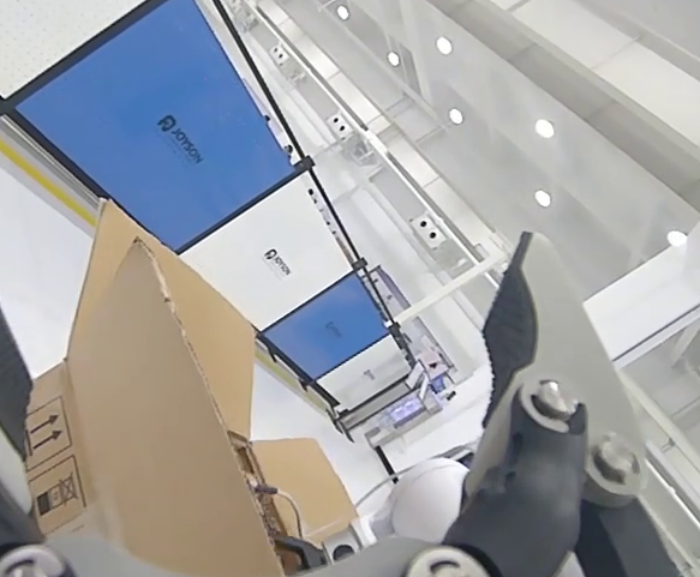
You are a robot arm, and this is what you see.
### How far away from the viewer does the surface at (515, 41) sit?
The surface at (515, 41) sits about 780 cm away.

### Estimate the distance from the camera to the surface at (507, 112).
Depth: 830 cm.

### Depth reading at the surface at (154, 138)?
It's roughly 276 cm from the lens.

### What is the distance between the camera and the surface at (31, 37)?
I'd estimate 204 cm.

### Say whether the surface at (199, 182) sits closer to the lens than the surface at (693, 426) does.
Yep

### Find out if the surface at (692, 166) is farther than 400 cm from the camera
Yep

